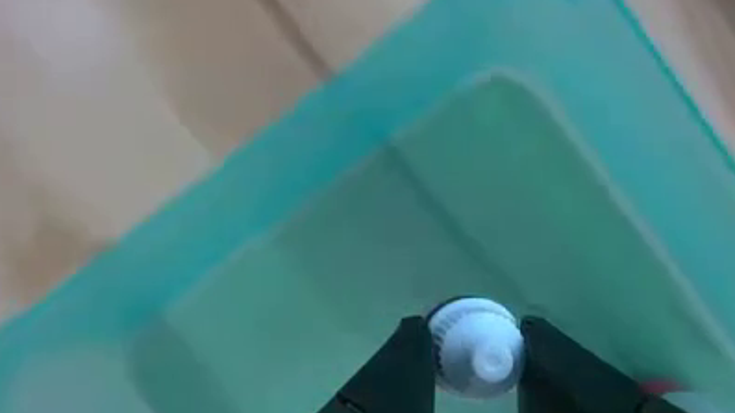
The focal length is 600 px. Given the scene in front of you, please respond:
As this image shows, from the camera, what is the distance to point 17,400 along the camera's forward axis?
214 millimetres

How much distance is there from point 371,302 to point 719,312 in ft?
0.37

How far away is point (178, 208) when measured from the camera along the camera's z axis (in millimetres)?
209

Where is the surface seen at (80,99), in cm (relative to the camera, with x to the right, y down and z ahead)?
(-9.5, -3.5, 21.5)

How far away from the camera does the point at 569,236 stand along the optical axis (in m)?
0.19

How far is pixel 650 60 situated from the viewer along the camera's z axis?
0.19 meters

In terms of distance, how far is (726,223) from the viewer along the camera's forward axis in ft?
0.60

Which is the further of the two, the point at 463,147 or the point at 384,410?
the point at 463,147

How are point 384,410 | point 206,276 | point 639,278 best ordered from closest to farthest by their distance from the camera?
point 384,410 → point 639,278 → point 206,276

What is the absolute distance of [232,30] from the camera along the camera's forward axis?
209mm

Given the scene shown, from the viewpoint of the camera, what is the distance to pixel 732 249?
7.19 inches

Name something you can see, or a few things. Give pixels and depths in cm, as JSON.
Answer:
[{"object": "small white-capped bottle", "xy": [473, 345], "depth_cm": 9.7}, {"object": "tray", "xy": [304, 291], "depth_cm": 20.2}]

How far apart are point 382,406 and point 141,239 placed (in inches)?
6.28

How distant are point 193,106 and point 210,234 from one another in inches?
1.68

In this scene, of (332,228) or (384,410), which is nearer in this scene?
(384,410)

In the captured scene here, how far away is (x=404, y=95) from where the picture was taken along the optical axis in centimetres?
20.0

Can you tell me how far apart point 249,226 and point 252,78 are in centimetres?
4.9

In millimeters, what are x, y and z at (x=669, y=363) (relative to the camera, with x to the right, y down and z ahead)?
(98, 51, 184)
